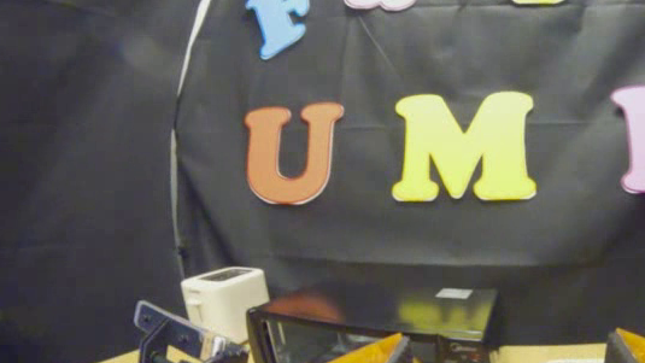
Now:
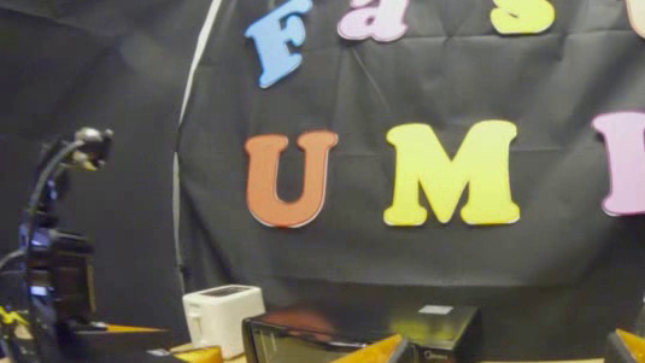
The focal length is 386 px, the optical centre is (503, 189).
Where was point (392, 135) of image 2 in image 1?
[402, 107]
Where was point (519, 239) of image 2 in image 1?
[534, 216]
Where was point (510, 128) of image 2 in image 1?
[526, 100]
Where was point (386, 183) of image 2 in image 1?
[395, 157]
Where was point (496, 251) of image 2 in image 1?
[511, 228]
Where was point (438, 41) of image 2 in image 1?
[450, 10]
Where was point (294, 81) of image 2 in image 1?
[298, 52]
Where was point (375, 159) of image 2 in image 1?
[384, 132]
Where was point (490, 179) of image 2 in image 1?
[504, 153]
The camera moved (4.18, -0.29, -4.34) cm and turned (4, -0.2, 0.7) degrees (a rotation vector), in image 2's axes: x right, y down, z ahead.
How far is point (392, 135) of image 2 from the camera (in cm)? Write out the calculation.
In image 1: (402, 107)
Lens distortion: too large to triangulate
Depth by eye: about 103.5 cm
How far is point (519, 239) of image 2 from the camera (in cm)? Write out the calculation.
In image 1: (534, 216)
Lens distortion: too large to triangulate
Depth by eye: about 96.1 cm
